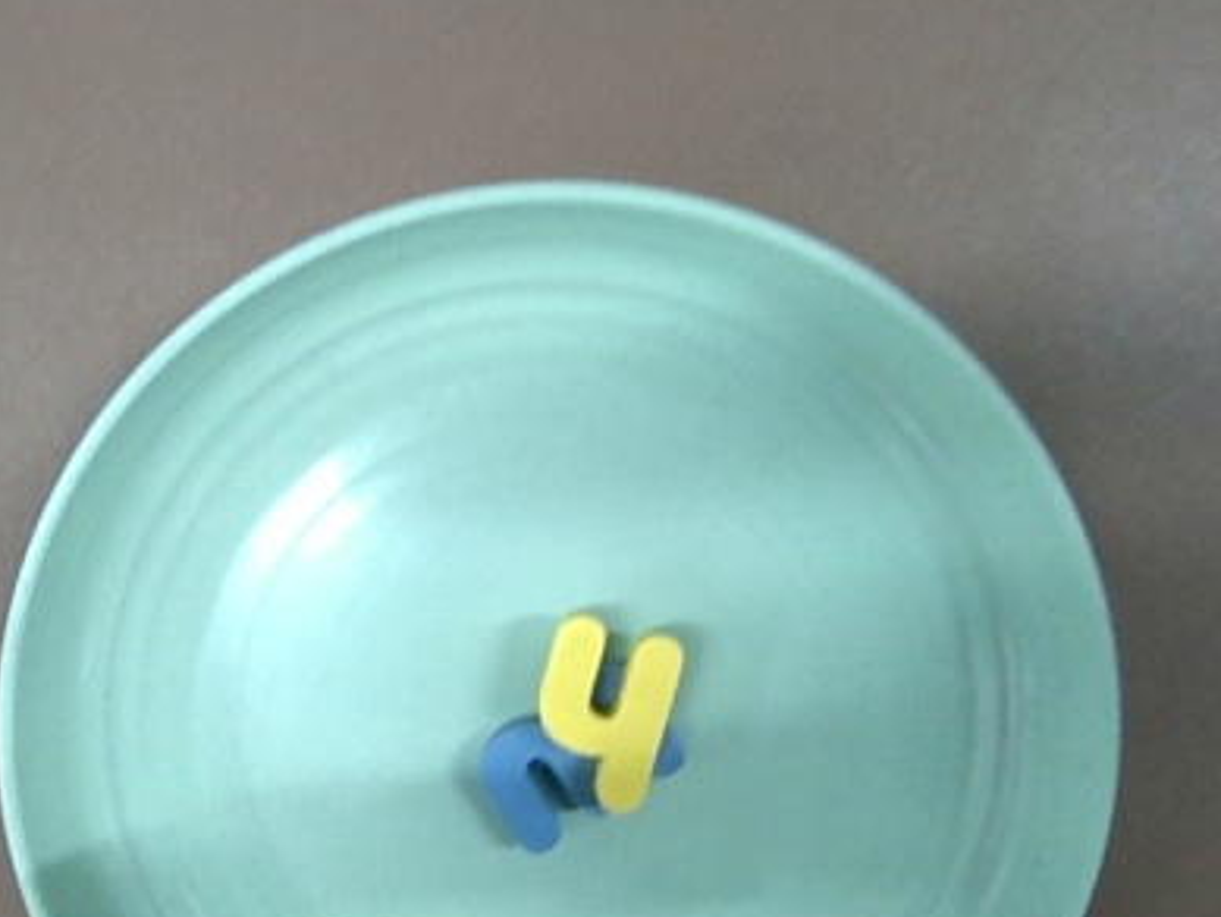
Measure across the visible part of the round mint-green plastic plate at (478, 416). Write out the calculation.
Actual span ≈ 19.5 cm
Opposite edges: (24, 565), (1117, 748)
Span in the image = sqrt((1117 - 24)^2 + (748 - 565)^2) = 1108 px
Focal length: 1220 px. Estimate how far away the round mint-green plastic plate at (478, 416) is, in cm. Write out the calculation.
Distance = focal length * actual span / span in the image = 1220 * 19.5 / 1108 = 21.5 cm
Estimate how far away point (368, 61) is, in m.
0.225
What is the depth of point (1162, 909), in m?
0.244
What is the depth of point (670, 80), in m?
0.224
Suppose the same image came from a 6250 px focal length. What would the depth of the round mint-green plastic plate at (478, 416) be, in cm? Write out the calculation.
Distance = focal length * actual span / span in the image = 6250 * 19.5 / 1108 = 110.0 cm
